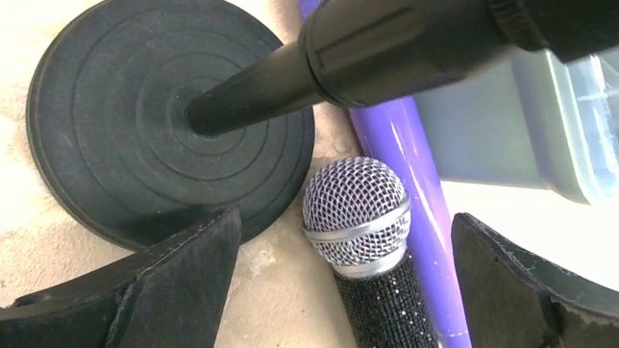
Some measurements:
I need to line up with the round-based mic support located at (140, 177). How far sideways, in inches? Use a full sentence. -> Taken left-right from the claw, the round-based mic support located at (140, 177) is located 2.9 inches left.
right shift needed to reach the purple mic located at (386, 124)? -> yes
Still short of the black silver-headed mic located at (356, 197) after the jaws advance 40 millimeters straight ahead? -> no
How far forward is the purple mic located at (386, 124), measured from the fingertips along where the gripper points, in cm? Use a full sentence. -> The gripper's remaining advance to be level with the purple mic located at (386, 124) is 6.2 centimeters.
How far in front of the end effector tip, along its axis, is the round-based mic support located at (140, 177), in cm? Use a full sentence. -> Counting only the direction the gripper points, the round-based mic support located at (140, 177) is ahead of the jaw tips by 1.0 centimeters.
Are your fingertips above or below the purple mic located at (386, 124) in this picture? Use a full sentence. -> The fingertips appear below the purple mic located at (386, 124) in the picture.
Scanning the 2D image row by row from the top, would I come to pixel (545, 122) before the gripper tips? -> Yes.
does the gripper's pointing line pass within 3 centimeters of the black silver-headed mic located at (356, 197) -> yes
